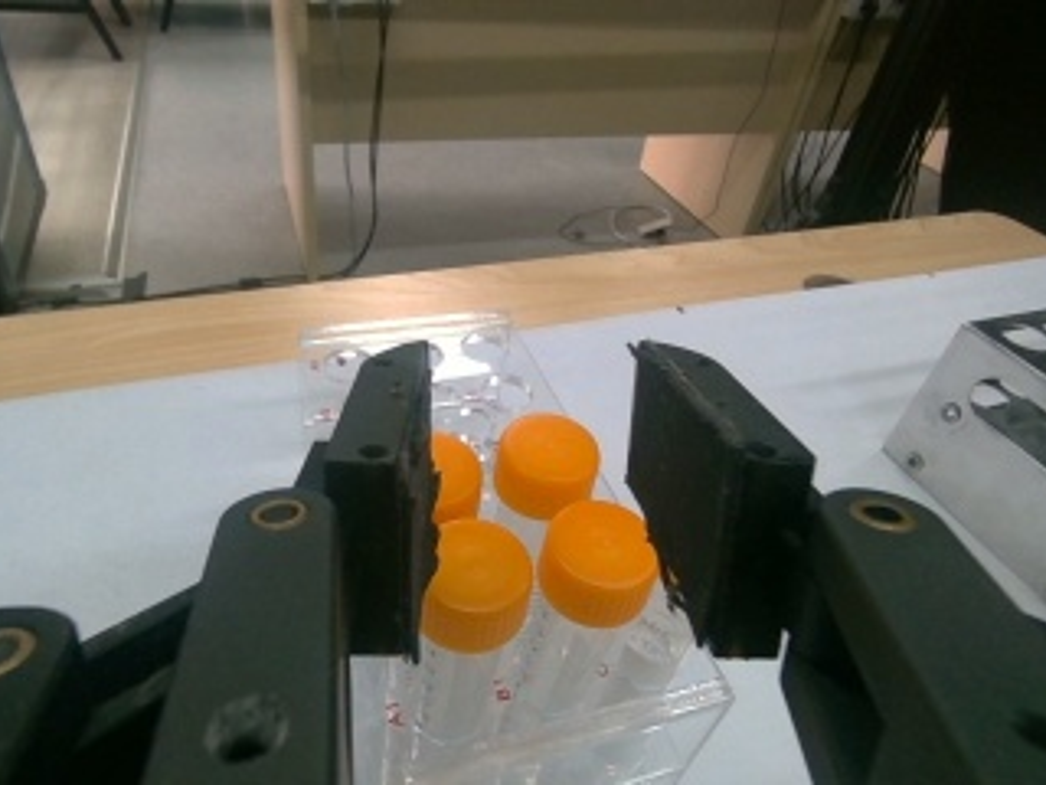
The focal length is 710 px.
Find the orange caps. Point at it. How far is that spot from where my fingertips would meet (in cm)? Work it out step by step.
Where the fingertips would meet: pixel (522, 404), depth ≈ 11.2 cm
Orange caps: pixel (603, 557), depth ≈ 12.3 cm
Forward = object depth - fingertip depth = 12.3 - 11.2 = 1.1 cm
Right of the fingertips ≈ 1.5 cm
Down from the fingertips ≈ 2.7 cm
Total distance = √(forward² + right² + down²) = √(1.1² + 1.5² + 2.7²) = 3.3 cm
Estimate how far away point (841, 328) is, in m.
0.411
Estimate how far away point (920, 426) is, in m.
0.311
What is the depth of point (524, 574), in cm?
12.0
